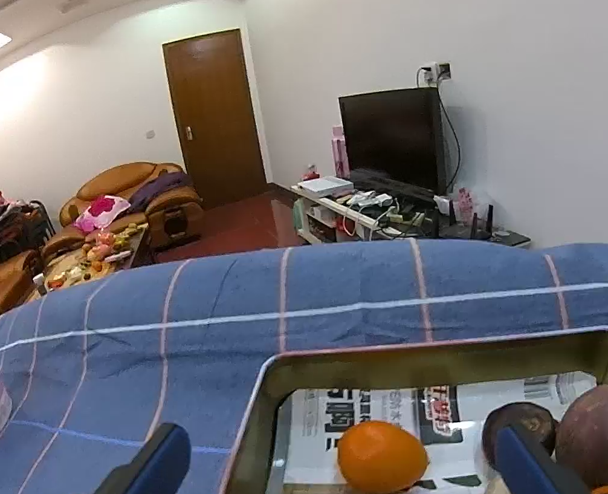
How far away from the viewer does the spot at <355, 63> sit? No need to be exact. ~2.0 m
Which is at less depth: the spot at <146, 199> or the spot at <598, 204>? the spot at <598, 204>
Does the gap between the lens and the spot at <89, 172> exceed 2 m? yes
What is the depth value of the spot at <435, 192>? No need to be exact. ~1.4 m
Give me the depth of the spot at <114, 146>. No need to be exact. ~3.6 m
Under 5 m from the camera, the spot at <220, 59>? yes
